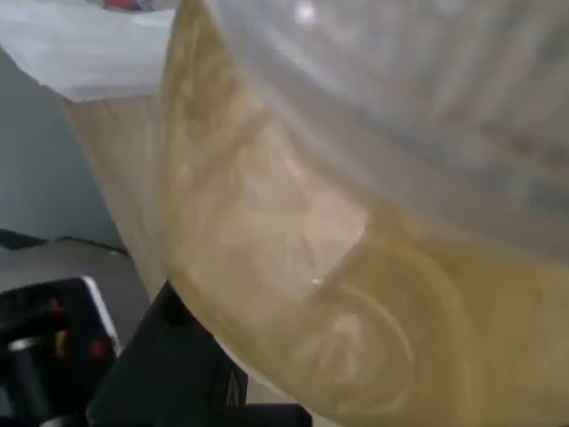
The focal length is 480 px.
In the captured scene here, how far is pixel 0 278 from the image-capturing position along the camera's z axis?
0.89 meters

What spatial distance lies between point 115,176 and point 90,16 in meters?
0.13

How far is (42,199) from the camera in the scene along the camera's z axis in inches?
46.56

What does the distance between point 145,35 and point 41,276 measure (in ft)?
2.10

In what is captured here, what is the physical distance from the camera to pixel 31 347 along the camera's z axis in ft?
2.83

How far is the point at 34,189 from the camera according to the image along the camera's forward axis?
1.18m

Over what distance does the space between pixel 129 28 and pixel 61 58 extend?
6.0 cm

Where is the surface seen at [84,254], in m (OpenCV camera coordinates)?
(-0.382, 0.079, 0.975)

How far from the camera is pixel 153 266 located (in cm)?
39.7

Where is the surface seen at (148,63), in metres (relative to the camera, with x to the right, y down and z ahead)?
(-0.115, -0.130, 0.421)

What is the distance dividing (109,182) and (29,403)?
23.21 inches

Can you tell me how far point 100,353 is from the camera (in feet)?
2.88

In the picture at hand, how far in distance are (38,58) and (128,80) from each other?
0.07m

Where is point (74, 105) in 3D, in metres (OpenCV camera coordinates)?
(-0.190, -0.100, 0.457)

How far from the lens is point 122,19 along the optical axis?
403mm

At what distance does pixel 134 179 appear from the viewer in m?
0.43

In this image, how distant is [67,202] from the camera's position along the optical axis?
1.19 meters

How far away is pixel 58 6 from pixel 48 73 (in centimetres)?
6.2
